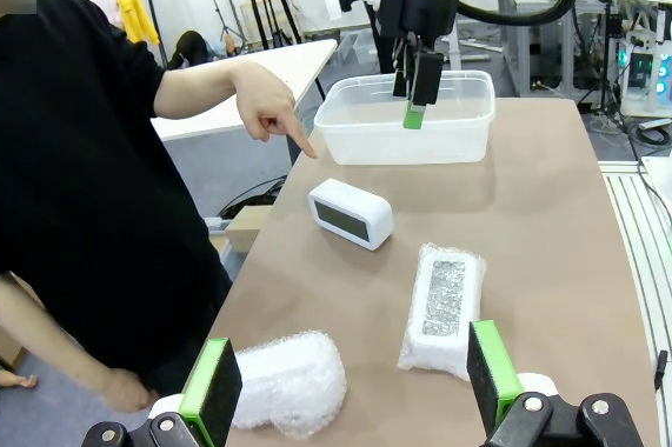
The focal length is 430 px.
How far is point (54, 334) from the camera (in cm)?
53.1
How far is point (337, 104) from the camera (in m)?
0.861
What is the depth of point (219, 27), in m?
4.127
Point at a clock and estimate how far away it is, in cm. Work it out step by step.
Position in the image: (357, 214)
Endpoints: (310, 193), (392, 231)
Span in pixels = sqrt((392 - 310)^2 + (231 - 193)^2) = 90 px
Physical span: about 14.0 cm
Distance from the camera = focal length * physical span / span in pixels = 430 * 14.0 / 90 = 66.9 cm
